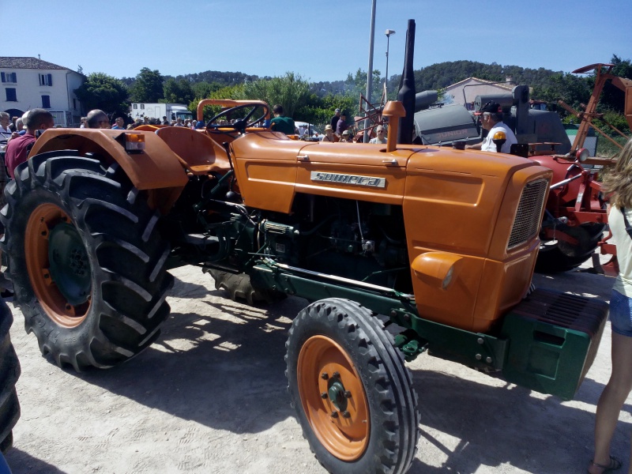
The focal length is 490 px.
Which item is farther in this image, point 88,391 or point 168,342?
point 168,342

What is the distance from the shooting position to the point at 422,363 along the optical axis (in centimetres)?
368

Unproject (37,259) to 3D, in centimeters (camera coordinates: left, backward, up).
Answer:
(209, -370, -17)

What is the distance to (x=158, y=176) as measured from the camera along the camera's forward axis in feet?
10.6

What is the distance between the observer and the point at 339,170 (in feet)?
9.06

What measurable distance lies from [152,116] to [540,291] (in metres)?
44.2

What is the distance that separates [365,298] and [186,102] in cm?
6563

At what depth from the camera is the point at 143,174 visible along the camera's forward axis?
10.3ft

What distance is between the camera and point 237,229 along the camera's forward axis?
3447 mm

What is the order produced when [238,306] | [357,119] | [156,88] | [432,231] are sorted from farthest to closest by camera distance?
[156,88] → [357,119] → [238,306] → [432,231]

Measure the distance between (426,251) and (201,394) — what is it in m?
1.79

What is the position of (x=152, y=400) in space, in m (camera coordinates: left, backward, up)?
(1.05, -3.16, -1.05)

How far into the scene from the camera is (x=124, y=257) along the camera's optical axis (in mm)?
3059

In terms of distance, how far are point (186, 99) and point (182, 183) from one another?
6526cm

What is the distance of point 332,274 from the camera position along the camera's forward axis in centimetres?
312

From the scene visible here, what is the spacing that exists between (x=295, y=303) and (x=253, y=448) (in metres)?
2.23

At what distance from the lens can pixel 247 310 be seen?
15.3ft

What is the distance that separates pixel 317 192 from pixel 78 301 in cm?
202

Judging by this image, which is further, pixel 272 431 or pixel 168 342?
pixel 168 342

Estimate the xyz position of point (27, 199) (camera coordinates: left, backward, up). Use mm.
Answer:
(2028, -3467, 264)

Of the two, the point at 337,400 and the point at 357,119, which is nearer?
the point at 337,400

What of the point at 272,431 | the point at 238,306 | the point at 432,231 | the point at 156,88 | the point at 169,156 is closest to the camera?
the point at 432,231

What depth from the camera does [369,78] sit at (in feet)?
44.6
